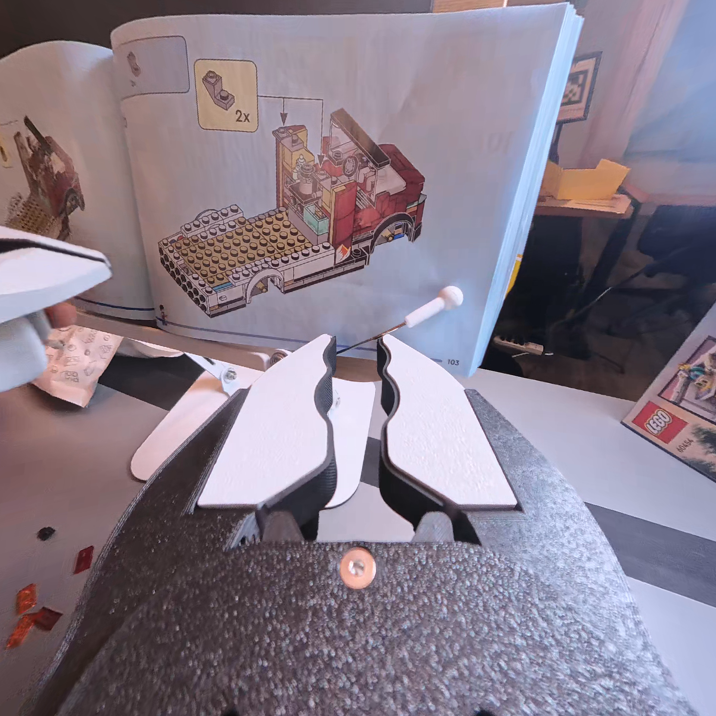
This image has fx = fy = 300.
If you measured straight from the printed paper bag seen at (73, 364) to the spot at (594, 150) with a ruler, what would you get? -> 98.5 inches
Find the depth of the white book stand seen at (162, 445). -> 12.0 inches
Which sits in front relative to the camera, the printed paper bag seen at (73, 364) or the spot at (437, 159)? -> the spot at (437, 159)
